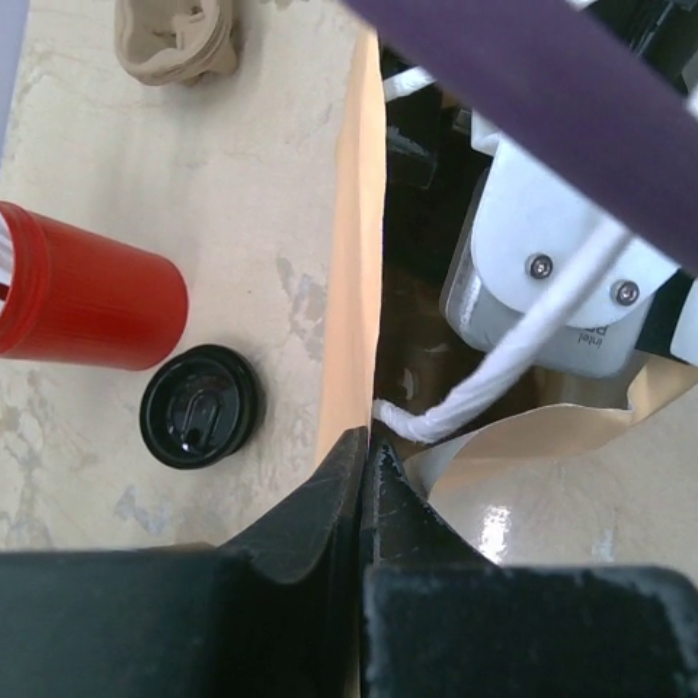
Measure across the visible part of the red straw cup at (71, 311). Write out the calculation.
Real size ≈ 9.7 cm
Endpoints: (54, 360), (98, 236)
Size in the image = √((98 − 54)² + (360 − 236)²) = 132 px
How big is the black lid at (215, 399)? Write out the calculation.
Real size ≈ 9.7 cm
Endpoints: (143, 435), (256, 379)
Size in the image = √((256 − 143)² + (435 − 379)²) = 126 px
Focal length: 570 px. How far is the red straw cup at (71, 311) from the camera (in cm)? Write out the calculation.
Depth = focal length × real size ÷ size in the image = 570 × 9.7 ÷ 132 = 41.9 cm
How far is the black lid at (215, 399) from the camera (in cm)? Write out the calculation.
Depth = focal length × real size ÷ size in the image = 570 × 9.7 ÷ 126 = 43.9 cm
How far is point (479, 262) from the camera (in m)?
0.12
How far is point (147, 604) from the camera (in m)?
0.03
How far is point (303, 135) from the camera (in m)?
0.46
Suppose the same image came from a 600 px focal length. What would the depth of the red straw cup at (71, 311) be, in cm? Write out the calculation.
Depth = focal length × real size ÷ size in the image = 600 × 9.7 ÷ 132 = 44.1 cm
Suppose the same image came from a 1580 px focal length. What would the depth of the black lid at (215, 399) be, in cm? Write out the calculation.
Depth = focal length × real size ÷ size in the image = 1580 × 9.7 ÷ 126 = 121.6 cm
